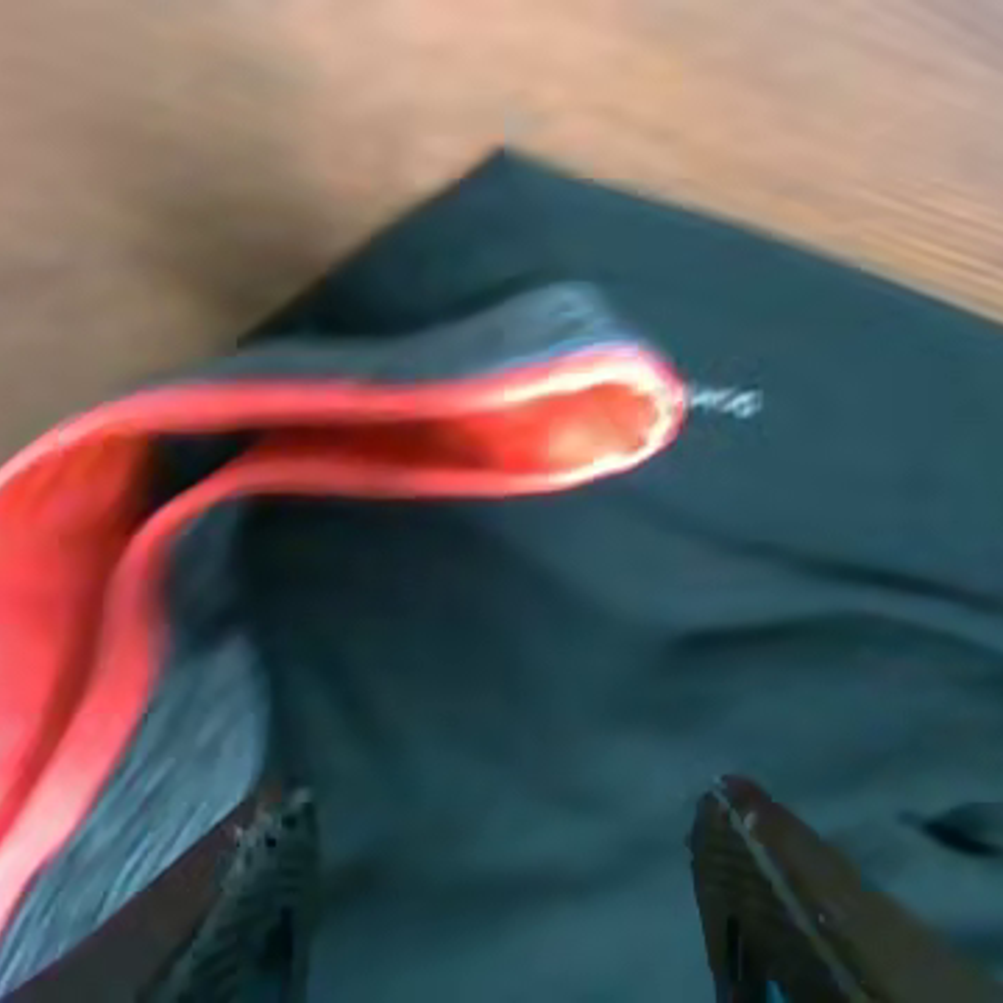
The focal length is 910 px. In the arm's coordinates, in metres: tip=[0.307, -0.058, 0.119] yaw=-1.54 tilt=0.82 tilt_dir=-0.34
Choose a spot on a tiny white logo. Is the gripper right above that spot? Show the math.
Tiny white logo: pixel (728, 397)
Spot straight below the gripper: (301, 795)
Gap right in the image ~ 0.122 m
Gap up in the image ~ 0.120 m
Image right, in the arm's axes = (cos(yaw), sin(yaw)) = (cos(-1.54), sin(-1.54)) = (0.031, -1.000)
Image up, in the arm's axes = (-sin(yaw), cos(yaw)) = (1.000, 0.031)
Move = gap right * image right + gap up * image up = 0.122 * (0.031, -1.000) + 0.120 * (1.000, 0.031) = (0.124, -0.118) m
Target = tip + move = (0.307, -0.058) + (0.124, -0.118) = (0.431, -0.176) m
Distance to move = sqrt(0.124**2 + (-0.118)**2) = 0.171 m
Lined up (within 0.02 m)? 0.171 >= 0.02, so no
